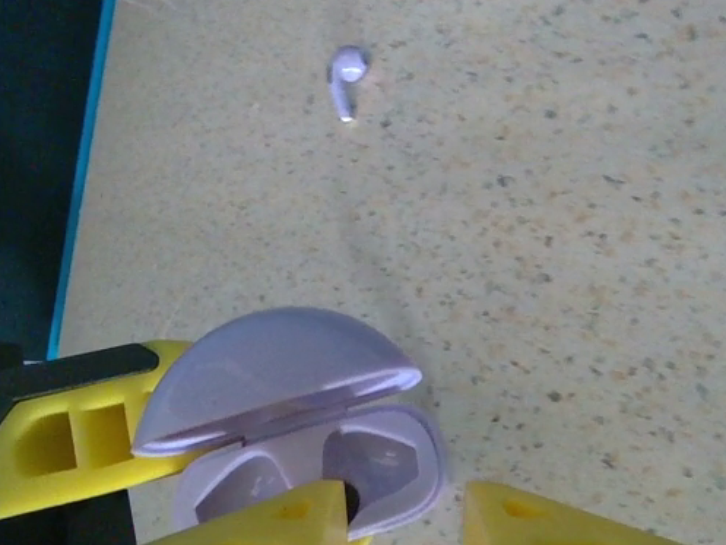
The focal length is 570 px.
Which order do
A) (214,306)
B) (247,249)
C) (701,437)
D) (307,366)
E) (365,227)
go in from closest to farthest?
(307,366) < (701,437) < (365,227) < (247,249) < (214,306)

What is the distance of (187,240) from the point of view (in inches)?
15.26

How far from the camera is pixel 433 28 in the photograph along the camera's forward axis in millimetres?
234

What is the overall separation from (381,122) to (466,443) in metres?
0.139

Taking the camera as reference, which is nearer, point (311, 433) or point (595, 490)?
point (311, 433)

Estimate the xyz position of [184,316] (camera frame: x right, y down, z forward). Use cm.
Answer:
(-11.5, 2.9, 37.6)

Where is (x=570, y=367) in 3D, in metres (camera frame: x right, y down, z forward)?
(0.062, 0.028, 0.167)

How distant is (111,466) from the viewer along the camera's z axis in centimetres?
10.2

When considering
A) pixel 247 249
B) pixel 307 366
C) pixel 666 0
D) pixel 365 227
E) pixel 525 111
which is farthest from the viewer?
pixel 247 249

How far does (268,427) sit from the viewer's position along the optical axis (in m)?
0.098

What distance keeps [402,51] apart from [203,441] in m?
0.197

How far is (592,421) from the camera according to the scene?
0.521 ft

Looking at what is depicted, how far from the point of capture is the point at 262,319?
0.091 m

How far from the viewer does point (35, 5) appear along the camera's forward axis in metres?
0.633

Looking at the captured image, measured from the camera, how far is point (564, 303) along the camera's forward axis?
0.171 m

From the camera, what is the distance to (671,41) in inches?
6.21

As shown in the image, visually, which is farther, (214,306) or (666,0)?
(214,306)

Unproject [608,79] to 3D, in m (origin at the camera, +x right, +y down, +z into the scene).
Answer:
(0.074, -0.058, 0.171)

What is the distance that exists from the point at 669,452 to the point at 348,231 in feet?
0.518

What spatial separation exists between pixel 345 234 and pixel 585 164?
116 millimetres

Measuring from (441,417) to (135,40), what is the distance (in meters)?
0.482

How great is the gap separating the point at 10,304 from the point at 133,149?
0.923ft

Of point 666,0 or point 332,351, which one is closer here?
point 332,351
